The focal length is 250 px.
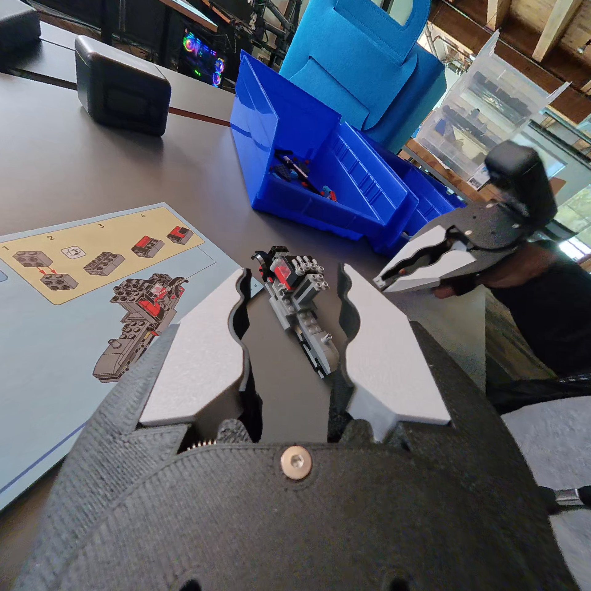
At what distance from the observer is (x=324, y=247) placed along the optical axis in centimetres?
34.7

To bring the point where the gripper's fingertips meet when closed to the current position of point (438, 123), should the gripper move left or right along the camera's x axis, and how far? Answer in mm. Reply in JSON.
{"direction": "right", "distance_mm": 812}

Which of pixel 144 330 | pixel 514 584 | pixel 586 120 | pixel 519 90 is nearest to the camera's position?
pixel 514 584

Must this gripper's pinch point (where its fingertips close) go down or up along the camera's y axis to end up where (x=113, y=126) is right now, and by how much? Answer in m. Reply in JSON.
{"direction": "up", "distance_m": 0.169}

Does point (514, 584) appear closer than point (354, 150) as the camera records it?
Yes

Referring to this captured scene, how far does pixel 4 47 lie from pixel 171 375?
411mm

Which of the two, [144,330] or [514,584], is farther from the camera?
[144,330]

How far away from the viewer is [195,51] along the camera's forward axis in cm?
263.4

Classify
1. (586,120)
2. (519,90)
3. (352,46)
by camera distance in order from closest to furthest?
(352,46) → (519,90) → (586,120)

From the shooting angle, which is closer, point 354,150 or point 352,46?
point 354,150

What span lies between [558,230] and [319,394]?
2.682 meters

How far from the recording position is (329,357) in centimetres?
19.6

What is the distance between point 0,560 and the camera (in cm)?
8.6

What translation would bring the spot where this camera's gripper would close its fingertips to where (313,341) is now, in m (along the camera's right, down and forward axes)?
(0.014, 0.054, 0.049)

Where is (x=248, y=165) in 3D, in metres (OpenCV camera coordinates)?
(-0.062, -0.174, 0.332)

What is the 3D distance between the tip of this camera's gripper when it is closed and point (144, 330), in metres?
0.103

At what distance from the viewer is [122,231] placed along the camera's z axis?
193 millimetres

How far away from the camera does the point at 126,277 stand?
0.171 metres

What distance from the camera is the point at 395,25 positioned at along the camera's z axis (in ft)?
1.493

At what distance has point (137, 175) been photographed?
24.3cm

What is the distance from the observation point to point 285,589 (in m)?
0.037

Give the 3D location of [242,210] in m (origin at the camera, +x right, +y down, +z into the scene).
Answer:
(-0.064, -0.102, 0.299)

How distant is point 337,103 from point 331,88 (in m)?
0.031

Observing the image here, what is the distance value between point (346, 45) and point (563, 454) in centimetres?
71.2

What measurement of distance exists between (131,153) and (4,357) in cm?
23.1

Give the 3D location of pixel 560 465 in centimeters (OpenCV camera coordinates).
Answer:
(21.7, 13.9, 20.4)

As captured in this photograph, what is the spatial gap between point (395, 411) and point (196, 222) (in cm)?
24.2
